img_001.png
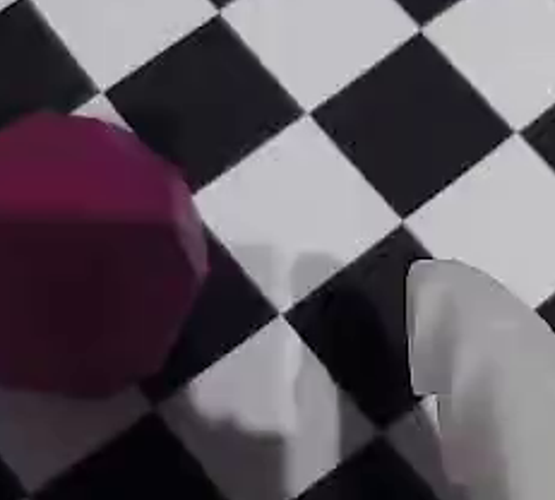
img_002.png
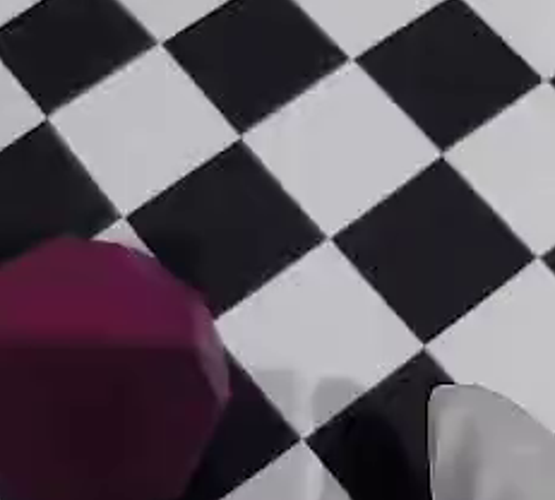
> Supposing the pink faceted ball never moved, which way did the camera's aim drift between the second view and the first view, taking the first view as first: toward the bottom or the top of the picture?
The top.
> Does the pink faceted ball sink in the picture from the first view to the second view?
Yes.
